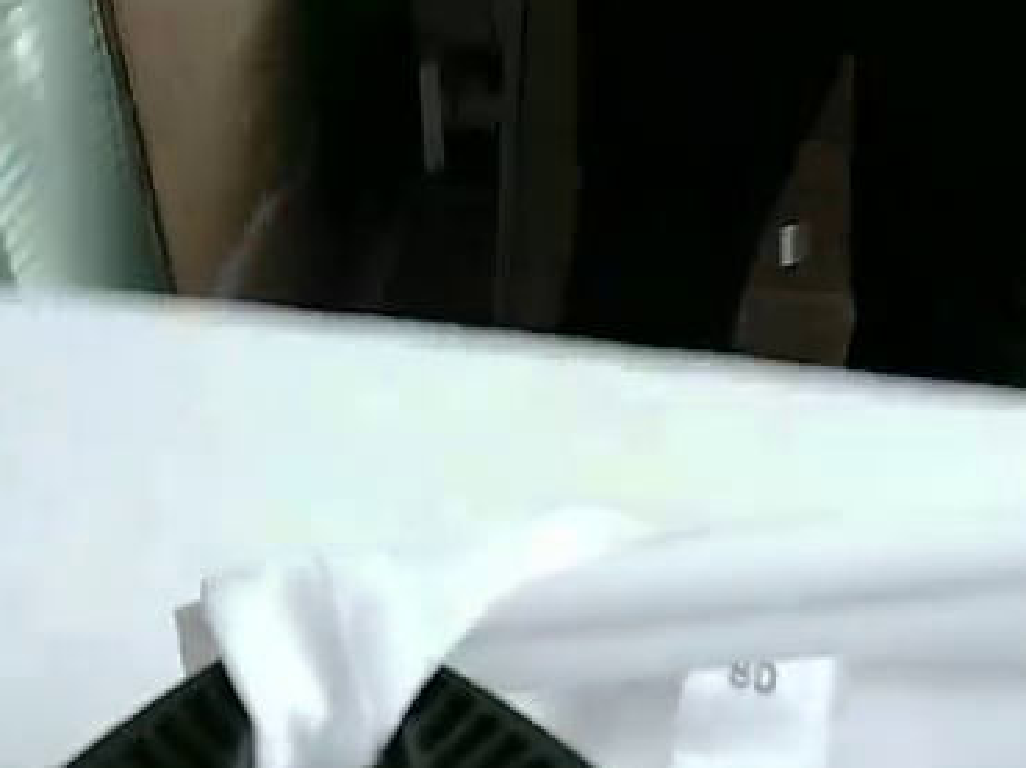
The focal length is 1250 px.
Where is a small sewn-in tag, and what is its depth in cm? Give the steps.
Position in the image: (752, 730)
Opposite edges: (675, 733), (827, 747)
Size in pixels = √((827 - 675)² + (747 - 733)²) = 153 px
Actual size ≈ 4.2 cm
Distance = focal length × actual size / size in pixels = 1250 × 4.2 / 153 = 34.3 cm
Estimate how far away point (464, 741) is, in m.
0.114
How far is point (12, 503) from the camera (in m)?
0.468
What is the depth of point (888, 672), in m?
0.372
